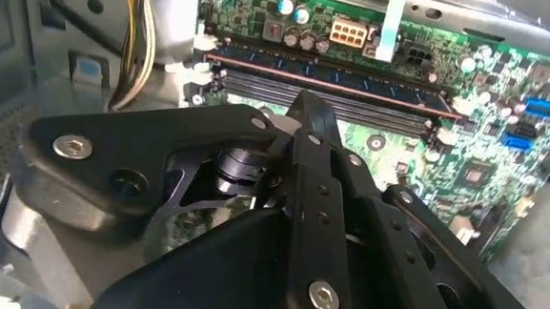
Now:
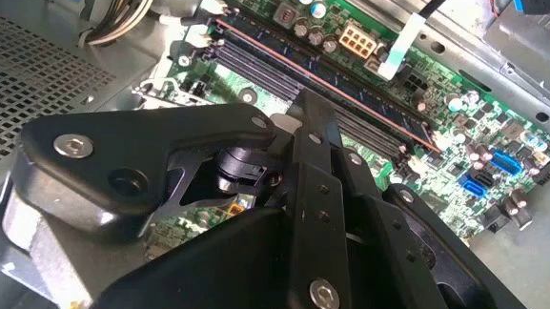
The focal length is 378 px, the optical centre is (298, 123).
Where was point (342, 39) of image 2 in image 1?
[332, 36]
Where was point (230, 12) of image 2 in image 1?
[221, 44]
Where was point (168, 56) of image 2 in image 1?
[184, 99]
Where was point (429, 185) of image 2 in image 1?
[469, 152]
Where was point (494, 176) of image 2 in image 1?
[536, 126]
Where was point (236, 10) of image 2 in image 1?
[228, 39]
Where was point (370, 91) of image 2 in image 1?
[376, 77]
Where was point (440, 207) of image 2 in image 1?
[489, 171]
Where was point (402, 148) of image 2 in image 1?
[428, 123]
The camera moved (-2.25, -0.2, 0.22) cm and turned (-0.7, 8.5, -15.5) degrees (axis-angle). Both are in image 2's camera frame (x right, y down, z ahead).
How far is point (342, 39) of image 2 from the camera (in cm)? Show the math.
In image 1: (332, 36)
Lens distortion: small
Without the rotation = (332, 36) rotated by (0.7, -8.5, 15.5) degrees = (299, 36)
Parallax in x = 299 - 342 = -43 px
Pixels from centre = 299 - 298 = 1 px
Depth = (focal length * move right - pixels from centre * move ahead) / parallax = (378 * (-2.25) - 1 * 0.22) / (-43) = (-850.5 - 0.22) / (-43) = -850.72 / (-43) = 19.8 cm
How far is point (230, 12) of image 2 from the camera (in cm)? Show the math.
In image 1: (221, 44)
Lens distortion: small
Without the rotation = (221, 44) rotated by (0.7, -8.5, 15.5) degrees = (187, 10)
Parallax in x = 187 - 230 = -43 px
Pixels from centre = 187 - 298 = -111 px
Depth = (focal length * move right - pixels from centre * move ahead) / parallax = (378 * (-2.25) - (-111) * 0.22) / (-43) = (-850.5 - (-24.42)) / (-43) = -826.08 / (-43) = 19.2 cm
